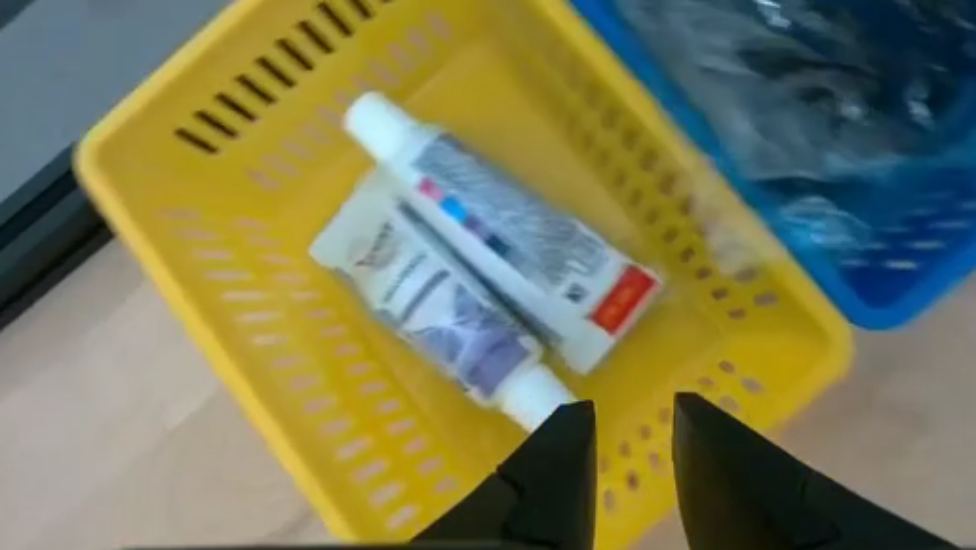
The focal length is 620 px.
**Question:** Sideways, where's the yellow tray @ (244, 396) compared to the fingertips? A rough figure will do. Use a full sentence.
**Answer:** Centering the tool tip on the yellow tray @ (244, 396) calls for a sideways translation of 8 cm to the left.

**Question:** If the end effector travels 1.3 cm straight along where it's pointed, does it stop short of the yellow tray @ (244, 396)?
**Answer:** yes

